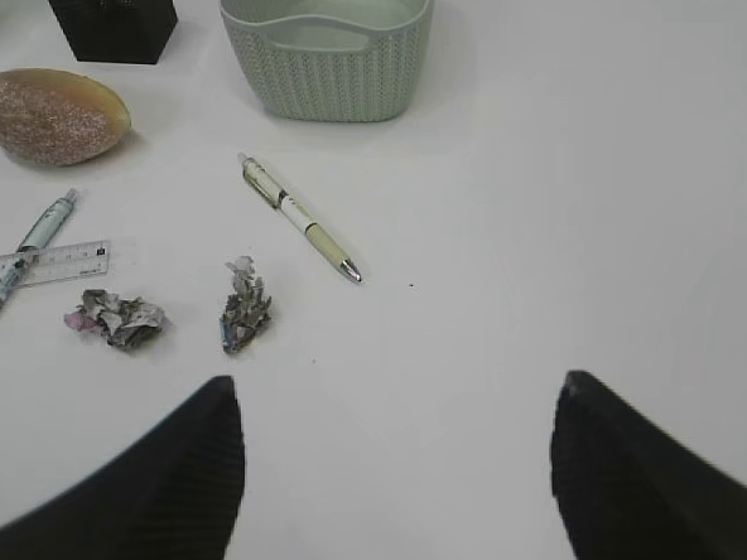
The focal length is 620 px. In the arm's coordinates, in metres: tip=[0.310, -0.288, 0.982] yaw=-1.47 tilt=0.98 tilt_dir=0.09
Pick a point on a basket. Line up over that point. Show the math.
Basket: pixel (327, 51)
Going straight down, the gripper lands at: (383, 545)
Offset right in the picture ≈ -0.039 m
Offset up in the picture ≈ 0.301 m
Picture right, in the arm's axes = (cos(yaw), sin(yaw)) = (cos(-1.47), sin(-1.47)) = (0.101, -0.995)
Picture up, in the arm's axes = (-sin(yaw), cos(yaw)) = (0.995, 0.101)
Move = offset right × picture right + offset up × picture up = -0.039 × (0.101, -0.995) + 0.301 × (0.995, 0.101) = (0.296, 0.069) m
Target = tip + move = (0.310, -0.288) + (0.296, 0.069) = (0.606, -0.219) m
Length of the move = √(0.296² + 0.069²) = 0.304 m
Lined up already (within 0.02 m)? 0.304 ≥ 0.02, so no
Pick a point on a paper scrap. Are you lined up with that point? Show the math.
Paper scrap: pixel (245, 317)
Going straight down, the gripper lands at: (383, 545)
Offset right in the picture ≈ -0.081 m
Offset up in the picture ≈ 0.123 m
Picture right, in the arm's axes = (cos(yaw), sin(yaw)) = (cos(-1.47), sin(-1.47)) = (0.101, -0.995)
Picture up, in the arm's axes = (-sin(yaw), cos(yaw)) = (0.995, 0.101)
Move = offset right × picture right + offset up × picture up = -0.081 × (0.101, -0.995) + 0.123 × (0.995, 0.101) = (0.114, 0.093) m
Target = tip + move = (0.310, -0.288) + (0.114, 0.093) = (0.424, -0.195) m
Length of the move = √(0.114² + 0.093²) = 0.147 m
Lined up (within 0.02 m)? 0.147 ≥ 0.02, so no
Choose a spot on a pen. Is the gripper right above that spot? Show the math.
Pen: pixel (256, 177)
Going straight down, the gripper lands at: (383, 545)
Offset right in the picture ≈ -0.090 m
Offset up in the picture ≈ 0.242 m
Picture right, in the arm's axes = (cos(yaw), sin(yaw)) = (cos(-1.47), sin(-1.47)) = (0.101, -0.995)
Picture up, in the arm's axes = (-sin(yaw), cos(yaw)) = (0.995, 0.101)
Move = offset right × picture right + offset up × picture up = -0.090 × (0.101, -0.995) + 0.242 × (0.995, 0.101) = (0.232, 0.114) m
Target = tip + move = (0.310, -0.288) + (0.232, 0.114) = (0.542, -0.174) m
Length of the move = √(0.232² + 0.114²) = 0.258 m
Lined up (within 0.02 m)? 0.258 ≥ 0.02, so no
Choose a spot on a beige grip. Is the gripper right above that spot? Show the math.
Beige grip: pixel (318, 237)
Going straight down, the gripper lands at: (383, 545)
Offset right in the picture ≈ -0.042 m
Offset up in the picture ≈ 0.186 m
Picture right, in the arm's axes = (cos(yaw), sin(yaw)) = (cos(-1.47), sin(-1.47)) = (0.101, -0.995)
Picture up, in the arm's axes = (-sin(yaw), cos(yaw)) = (0.995, 0.101)
Move = offset right × picture right + offset up × picture up = -0.042 × (0.101, -0.995) + 0.186 × (0.995, 0.101) = (0.181, 0.061) m
Target = tip + move = (0.310, -0.288) + (0.181, 0.061) = (0.491, -0.227) m
Length of the move = √(0.181² + 0.061²) = 0.191 m
Lined up (within 0.02 m)? 0.191 ≥ 0.02, so no
